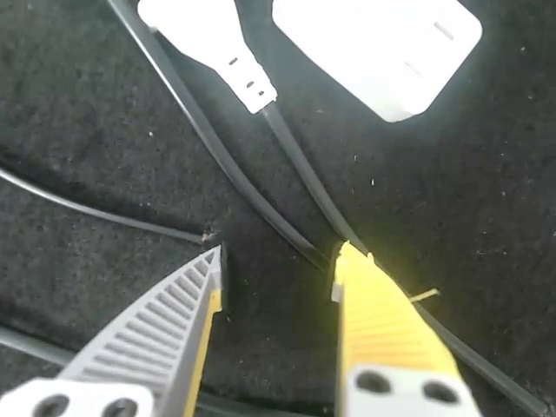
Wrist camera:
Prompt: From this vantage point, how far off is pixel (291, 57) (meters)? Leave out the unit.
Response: 0.112

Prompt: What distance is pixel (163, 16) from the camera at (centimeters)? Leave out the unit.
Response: 9.6

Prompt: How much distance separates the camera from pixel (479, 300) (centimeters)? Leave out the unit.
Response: 13.2

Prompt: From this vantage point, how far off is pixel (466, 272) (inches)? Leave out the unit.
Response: 5.1

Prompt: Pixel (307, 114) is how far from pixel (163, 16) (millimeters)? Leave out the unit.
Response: 46

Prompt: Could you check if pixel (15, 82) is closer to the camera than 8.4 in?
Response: Yes.

